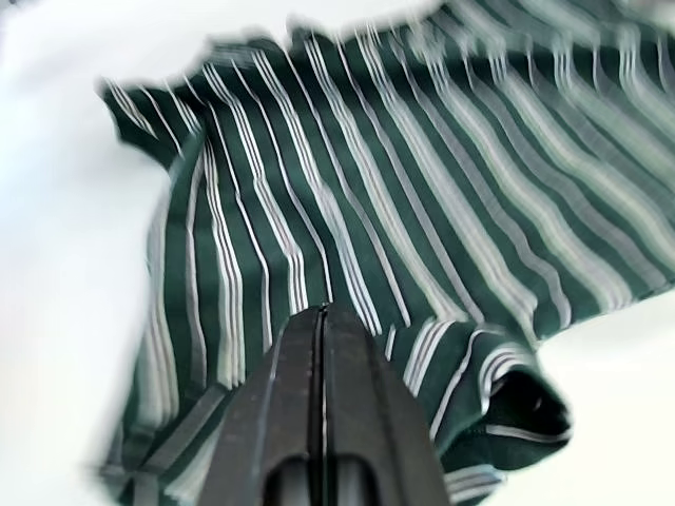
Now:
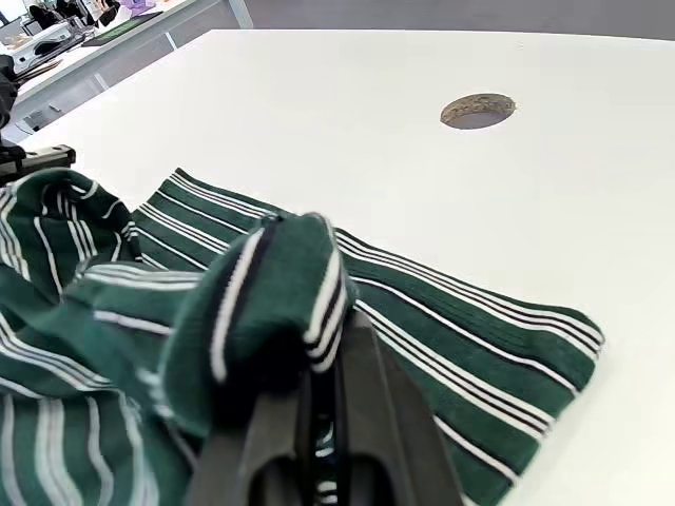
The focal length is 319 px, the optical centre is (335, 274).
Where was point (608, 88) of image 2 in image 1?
out of view
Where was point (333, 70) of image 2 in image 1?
out of view
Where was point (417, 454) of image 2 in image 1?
on the gripper
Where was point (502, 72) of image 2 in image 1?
out of view
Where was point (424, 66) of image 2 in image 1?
out of view
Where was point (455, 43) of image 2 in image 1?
out of view
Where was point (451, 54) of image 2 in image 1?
out of view
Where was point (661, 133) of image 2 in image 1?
out of view
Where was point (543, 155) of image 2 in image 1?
out of view
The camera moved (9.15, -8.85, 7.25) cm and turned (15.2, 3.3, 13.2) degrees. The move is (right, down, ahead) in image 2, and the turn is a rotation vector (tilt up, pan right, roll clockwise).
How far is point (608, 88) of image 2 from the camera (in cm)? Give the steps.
Match in image 1: out of view, so can't triangulate
Estimated depth: about 26.2 cm
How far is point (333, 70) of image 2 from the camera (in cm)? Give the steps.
Match in image 1: out of view, so can't triangulate
Estimated depth: about 42.4 cm
